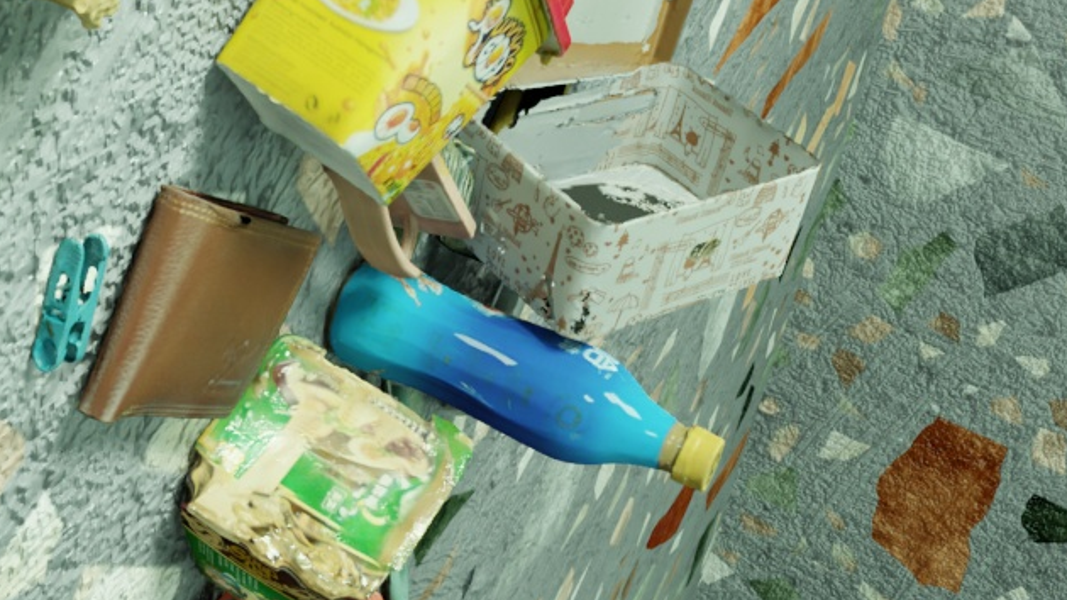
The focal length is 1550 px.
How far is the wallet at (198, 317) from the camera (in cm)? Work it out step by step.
Opposite edges: (200, 193), (112, 422)
Physical size ≈ 10.7 cm
Size in pixels = √((200 − 112)² + (422 − 193)²) = 245 px
Distance from the camera = focal length × physical size ÷ size in pixels = 1550 × 10.7 ÷ 245 = 67.7 cm
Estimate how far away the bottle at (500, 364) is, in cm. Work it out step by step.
Opposite edges: (336, 296), (717, 468)
Physical size ≈ 22.5 cm
Size in pixels = √((717 − 336)² + (468 − 296)²) = 418 px
Distance from the camera = focal length × physical size ÷ size in pixels = 1550 × 22.5 ÷ 418 = 83.4 cm
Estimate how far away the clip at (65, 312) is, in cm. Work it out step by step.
Opposite edges: (85, 236), (54, 369)
Physical size ≈ 5.2 cm
Size in pixels = √((85 − 54)² + (369 − 236)²) = 137 px
Distance from the camera = focal length × physical size ÷ size in pixels = 1550 × 5.2 ÷ 137 = 58.8 cm
